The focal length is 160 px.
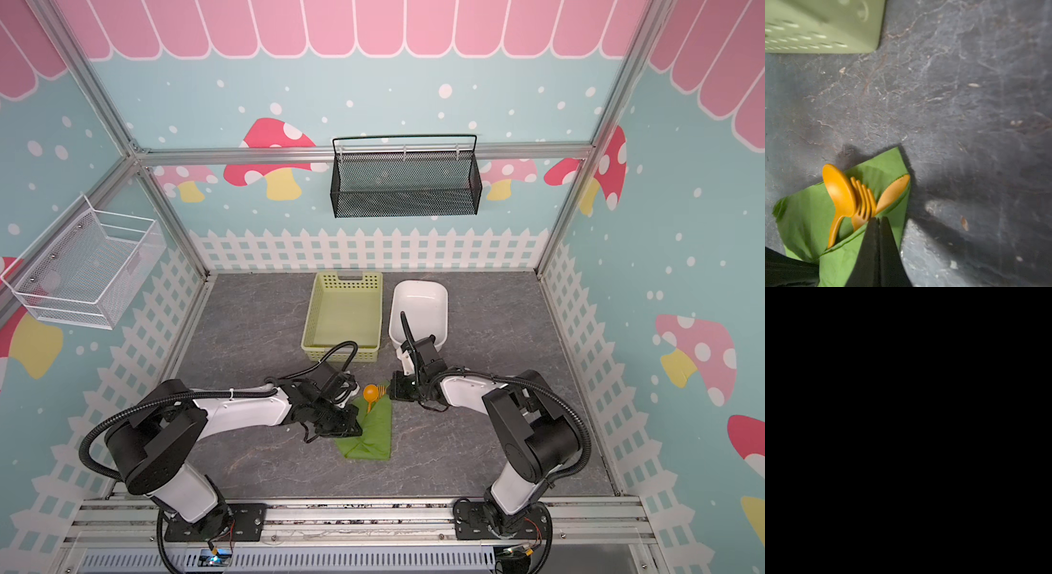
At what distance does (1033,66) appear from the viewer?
77 millimetres

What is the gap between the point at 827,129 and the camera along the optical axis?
13.7 cm

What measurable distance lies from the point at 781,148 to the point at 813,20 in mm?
176

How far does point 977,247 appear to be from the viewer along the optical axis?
0.308ft

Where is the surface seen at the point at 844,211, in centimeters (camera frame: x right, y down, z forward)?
(-5.0, 5.0, 12.1)

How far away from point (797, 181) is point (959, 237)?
0.557 feet

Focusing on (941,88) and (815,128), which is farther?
(815,128)

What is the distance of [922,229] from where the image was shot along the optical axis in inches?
4.17

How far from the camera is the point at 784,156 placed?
0.176m

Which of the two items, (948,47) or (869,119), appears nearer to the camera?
(948,47)

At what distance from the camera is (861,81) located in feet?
0.379

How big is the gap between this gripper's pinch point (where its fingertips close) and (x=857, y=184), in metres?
0.034

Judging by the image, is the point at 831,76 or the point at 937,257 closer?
the point at 937,257

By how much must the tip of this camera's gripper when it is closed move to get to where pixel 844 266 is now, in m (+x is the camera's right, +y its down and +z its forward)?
(-0.032, 0.044, 0.029)

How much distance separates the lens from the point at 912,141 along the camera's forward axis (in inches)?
4.06

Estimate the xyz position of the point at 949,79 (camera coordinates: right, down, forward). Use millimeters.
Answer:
(21, -32, 91)

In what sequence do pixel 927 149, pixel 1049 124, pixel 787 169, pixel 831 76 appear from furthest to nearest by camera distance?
1. pixel 787 169
2. pixel 831 76
3. pixel 927 149
4. pixel 1049 124

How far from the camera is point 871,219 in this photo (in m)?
0.088

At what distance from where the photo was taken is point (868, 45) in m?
0.097

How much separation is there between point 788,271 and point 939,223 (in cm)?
14.6

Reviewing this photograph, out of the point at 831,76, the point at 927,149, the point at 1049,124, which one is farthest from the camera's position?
the point at 831,76

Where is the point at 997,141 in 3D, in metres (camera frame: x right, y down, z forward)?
(0.041, -0.001, 0.085)

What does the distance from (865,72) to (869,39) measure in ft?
0.075

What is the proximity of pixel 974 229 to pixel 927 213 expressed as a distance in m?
0.025

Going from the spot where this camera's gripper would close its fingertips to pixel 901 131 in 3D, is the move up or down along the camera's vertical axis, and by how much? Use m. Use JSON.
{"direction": "up", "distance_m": 0.054}

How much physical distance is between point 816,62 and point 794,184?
13.2 centimetres

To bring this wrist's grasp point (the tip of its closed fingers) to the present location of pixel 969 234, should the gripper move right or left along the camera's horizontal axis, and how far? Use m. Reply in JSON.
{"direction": "right", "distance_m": 0.050}
